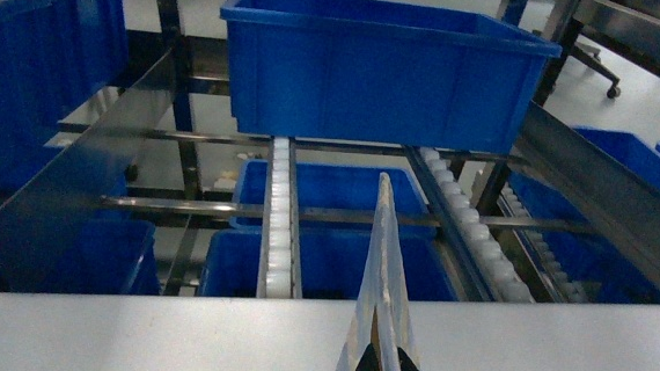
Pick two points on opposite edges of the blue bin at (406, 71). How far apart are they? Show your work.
Physical size ≈ 43.8 cm
Opposite edges: (229, 58), (536, 82)
Size in pixels = sqrt((536 - 229)^2 + (82 - 58)^2) = 308 px
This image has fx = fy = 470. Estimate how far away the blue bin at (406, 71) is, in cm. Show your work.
Distance = focal length * physical size / size in pixels = 470 * 43.8 / 308 = 66.8 cm
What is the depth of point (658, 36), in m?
0.667
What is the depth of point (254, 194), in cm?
111.6
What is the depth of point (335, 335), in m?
0.312
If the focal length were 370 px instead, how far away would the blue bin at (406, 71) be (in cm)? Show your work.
Distance = focal length * physical size / size in pixels = 370 * 43.8 / 308 = 52.6 cm
